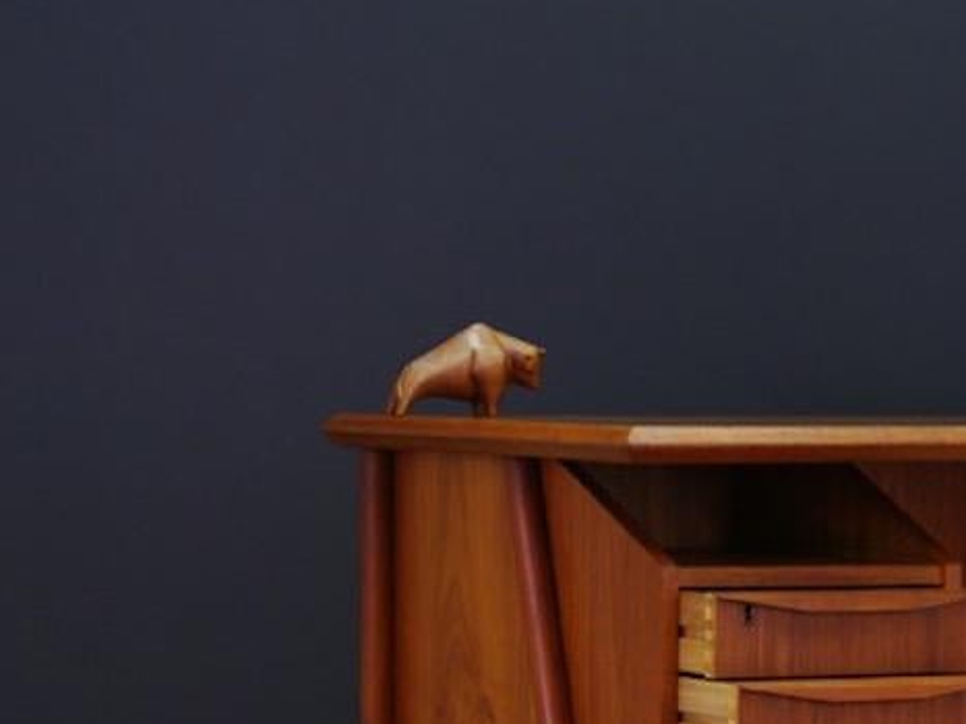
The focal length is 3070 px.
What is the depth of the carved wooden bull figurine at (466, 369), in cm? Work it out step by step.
Edge pixels: (392, 381), (542, 380)
Real size ≈ 14.1 cm
Size in the image = √((542 - 392)² + (381 - 380)²) = 150 px
Depth = focal length × real size / size in the image = 3070 × 14.1 / 150 = 288.6 cm
